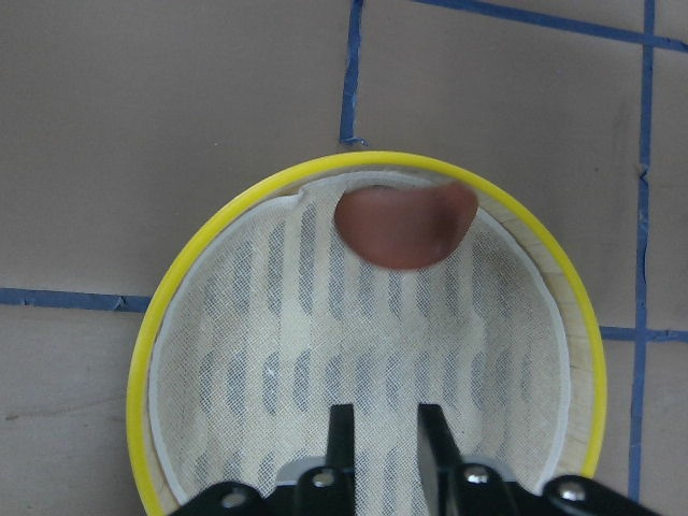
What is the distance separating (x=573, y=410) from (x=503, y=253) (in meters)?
0.094

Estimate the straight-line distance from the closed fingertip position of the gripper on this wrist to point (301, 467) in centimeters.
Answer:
9.2

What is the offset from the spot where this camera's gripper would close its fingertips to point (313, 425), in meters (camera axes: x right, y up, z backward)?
(-0.033, -0.043, -0.144)

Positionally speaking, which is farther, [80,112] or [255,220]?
[80,112]

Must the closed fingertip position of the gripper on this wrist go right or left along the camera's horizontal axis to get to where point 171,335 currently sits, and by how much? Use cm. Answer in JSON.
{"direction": "left", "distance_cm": 10.5}

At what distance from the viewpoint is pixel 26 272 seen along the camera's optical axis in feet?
1.005

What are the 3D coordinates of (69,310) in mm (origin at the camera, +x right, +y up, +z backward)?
(-173, -31, -310)

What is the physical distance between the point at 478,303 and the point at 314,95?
0.180 meters

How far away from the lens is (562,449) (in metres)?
0.274

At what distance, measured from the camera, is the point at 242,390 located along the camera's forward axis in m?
0.298

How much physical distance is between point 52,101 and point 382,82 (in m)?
0.218

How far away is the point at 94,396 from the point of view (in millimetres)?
309

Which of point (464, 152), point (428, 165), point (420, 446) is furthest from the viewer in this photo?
point (464, 152)

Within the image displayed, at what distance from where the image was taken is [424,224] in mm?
268

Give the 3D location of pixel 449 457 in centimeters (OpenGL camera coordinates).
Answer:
(2.6, -4.9, -12.5)

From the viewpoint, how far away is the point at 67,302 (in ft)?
1.015

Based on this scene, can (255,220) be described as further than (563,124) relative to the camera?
No

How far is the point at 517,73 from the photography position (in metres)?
0.379

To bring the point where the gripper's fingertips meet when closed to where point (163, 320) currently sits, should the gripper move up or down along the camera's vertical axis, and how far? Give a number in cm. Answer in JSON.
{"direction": "up", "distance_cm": 2.7}

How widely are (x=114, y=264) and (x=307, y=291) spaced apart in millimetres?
125

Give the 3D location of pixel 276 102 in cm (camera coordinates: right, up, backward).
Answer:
(-4.8, 10.8, -34.2)

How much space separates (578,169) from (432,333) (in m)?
0.183

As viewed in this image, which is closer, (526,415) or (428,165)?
(428,165)

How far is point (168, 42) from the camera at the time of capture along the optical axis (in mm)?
331

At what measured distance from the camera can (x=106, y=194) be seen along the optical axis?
31.8 centimetres

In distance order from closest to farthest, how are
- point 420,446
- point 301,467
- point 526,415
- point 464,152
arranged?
point 420,446
point 301,467
point 526,415
point 464,152

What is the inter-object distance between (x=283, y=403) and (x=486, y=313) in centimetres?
13.6
